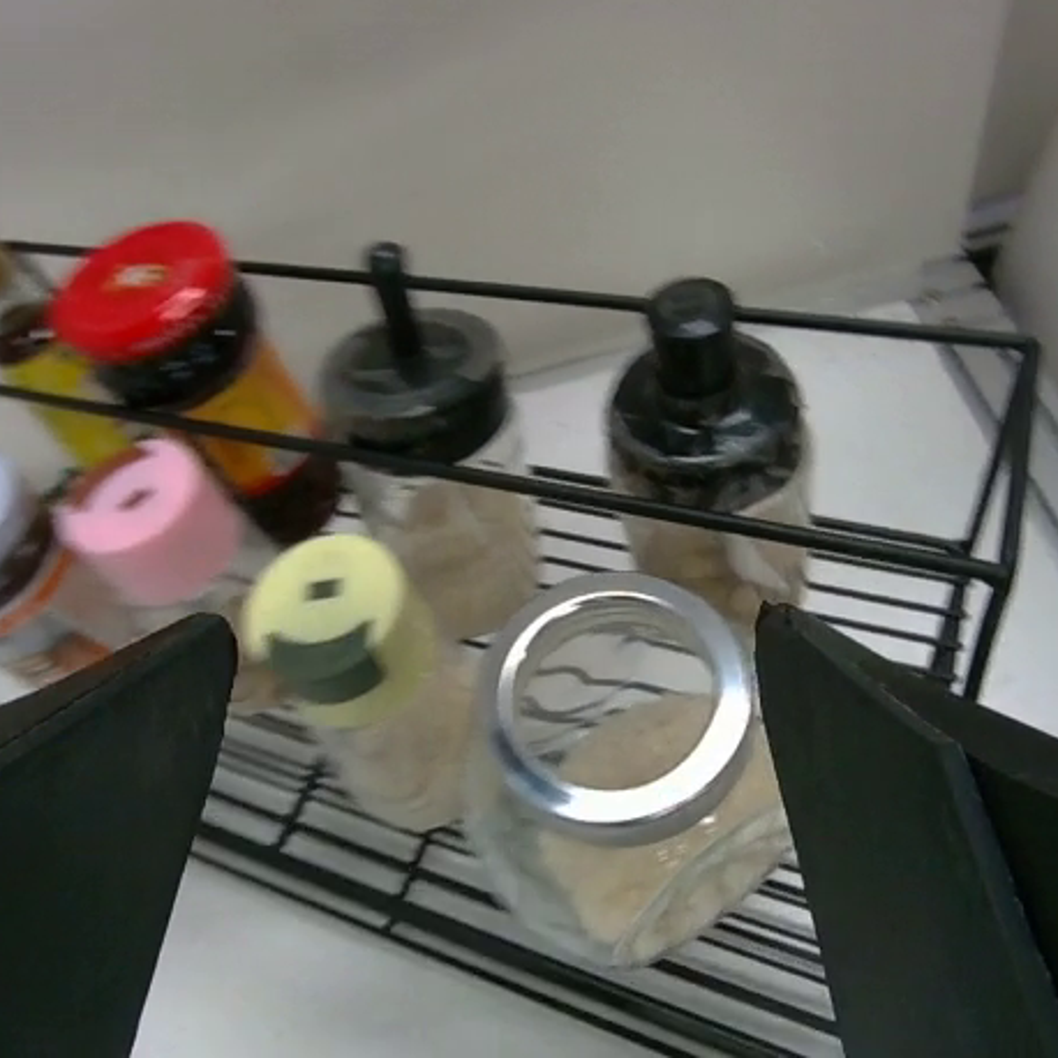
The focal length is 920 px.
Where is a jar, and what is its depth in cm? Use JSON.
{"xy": [624, 816], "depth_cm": 20.5}
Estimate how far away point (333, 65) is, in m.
0.476
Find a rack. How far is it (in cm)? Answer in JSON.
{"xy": [742, 989], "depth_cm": 39.5}
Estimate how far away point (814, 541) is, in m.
0.233
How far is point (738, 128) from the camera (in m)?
0.534
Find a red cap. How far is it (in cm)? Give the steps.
Location: (153, 282)
Opposite edges: (55, 334), (225, 250)
Apparent size = sqrt((225 - 55)**2 + (334 - 250)**2) = 190 px
True size ~ 6.3 cm
Distance from the camera = focal length * true size / apparent size = 920 * 6.3 / 190 = 30.5 cm
